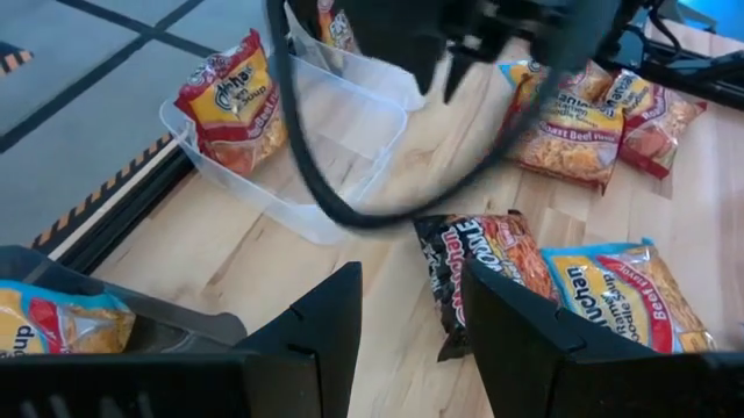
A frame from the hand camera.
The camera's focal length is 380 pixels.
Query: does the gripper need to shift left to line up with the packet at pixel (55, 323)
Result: Yes
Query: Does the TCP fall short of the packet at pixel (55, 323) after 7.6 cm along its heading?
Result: Yes
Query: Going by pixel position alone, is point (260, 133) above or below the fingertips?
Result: Above
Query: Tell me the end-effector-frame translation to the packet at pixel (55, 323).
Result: 22.2 cm left, 9.8 cm down and 10.9 cm forward
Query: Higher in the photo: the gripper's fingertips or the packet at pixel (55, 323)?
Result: The gripper's fingertips
